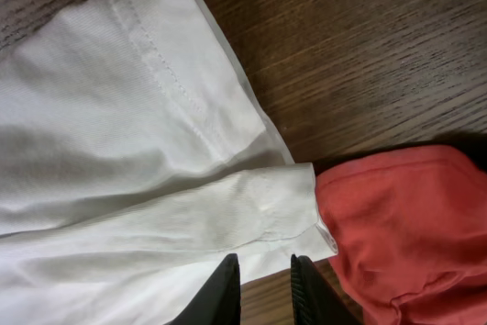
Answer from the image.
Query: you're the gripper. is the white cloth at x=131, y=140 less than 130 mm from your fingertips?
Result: yes
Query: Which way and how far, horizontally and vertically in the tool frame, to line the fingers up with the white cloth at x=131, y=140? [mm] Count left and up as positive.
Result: [55, 29]
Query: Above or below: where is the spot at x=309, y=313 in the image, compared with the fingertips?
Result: below
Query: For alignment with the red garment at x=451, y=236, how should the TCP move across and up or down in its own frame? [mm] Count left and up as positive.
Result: [-113, -51]
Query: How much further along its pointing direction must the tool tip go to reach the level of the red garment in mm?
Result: 79
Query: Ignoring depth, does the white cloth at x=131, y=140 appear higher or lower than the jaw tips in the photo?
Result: higher
